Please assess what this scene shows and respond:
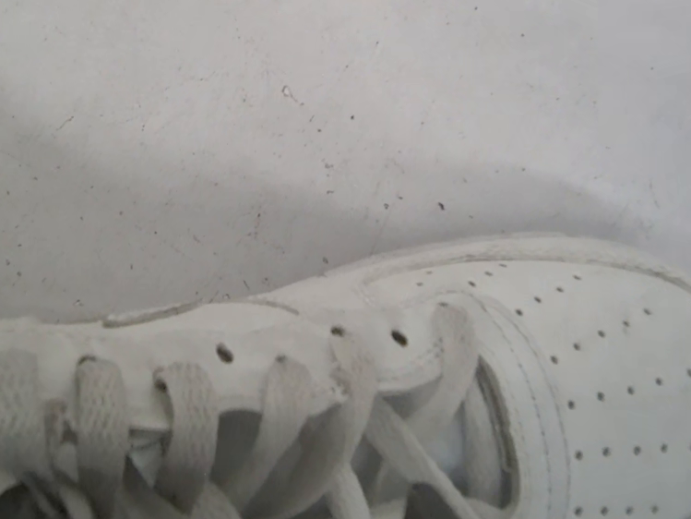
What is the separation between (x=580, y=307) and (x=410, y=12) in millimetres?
130

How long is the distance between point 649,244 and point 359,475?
0.483ft

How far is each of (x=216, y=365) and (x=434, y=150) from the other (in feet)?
0.472

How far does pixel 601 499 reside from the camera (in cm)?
16.6

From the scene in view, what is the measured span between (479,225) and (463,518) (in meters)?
0.111

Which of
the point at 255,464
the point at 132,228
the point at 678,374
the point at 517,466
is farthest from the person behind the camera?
the point at 132,228

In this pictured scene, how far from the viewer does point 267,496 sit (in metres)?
0.123

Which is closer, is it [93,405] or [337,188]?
[93,405]

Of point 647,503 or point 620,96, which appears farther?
point 620,96

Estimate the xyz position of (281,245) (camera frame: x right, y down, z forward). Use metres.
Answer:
(-0.024, -0.005, 0.220)

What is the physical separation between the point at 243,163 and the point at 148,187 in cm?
3.6

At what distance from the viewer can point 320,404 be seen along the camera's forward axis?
122 millimetres

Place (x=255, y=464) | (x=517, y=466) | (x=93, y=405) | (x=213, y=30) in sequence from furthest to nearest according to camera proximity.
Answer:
(x=213, y=30), (x=517, y=466), (x=255, y=464), (x=93, y=405)

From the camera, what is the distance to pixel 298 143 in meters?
0.229

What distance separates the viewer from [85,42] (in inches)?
9.07

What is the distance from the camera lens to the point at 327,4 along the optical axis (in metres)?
0.245

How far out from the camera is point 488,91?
0.243 m

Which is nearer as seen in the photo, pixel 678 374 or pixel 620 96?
pixel 678 374

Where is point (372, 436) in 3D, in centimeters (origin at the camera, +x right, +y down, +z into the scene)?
(0.4, 3.3, 13.7)

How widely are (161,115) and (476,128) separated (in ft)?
0.387

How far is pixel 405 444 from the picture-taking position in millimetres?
139

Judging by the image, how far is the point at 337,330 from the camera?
0.139m

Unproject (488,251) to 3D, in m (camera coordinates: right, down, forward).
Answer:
(0.037, -0.003, 0.184)
